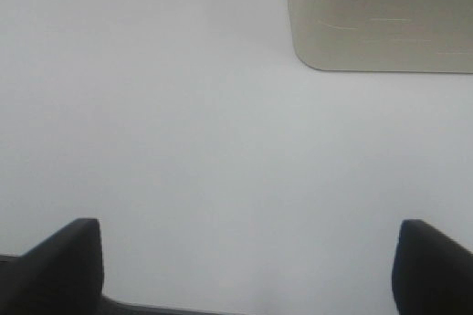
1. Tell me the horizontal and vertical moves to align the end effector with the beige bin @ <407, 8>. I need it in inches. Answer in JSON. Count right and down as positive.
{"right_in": 5.4, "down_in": -1.3}
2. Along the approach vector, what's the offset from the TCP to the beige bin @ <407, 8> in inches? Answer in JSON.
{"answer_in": 11.2}
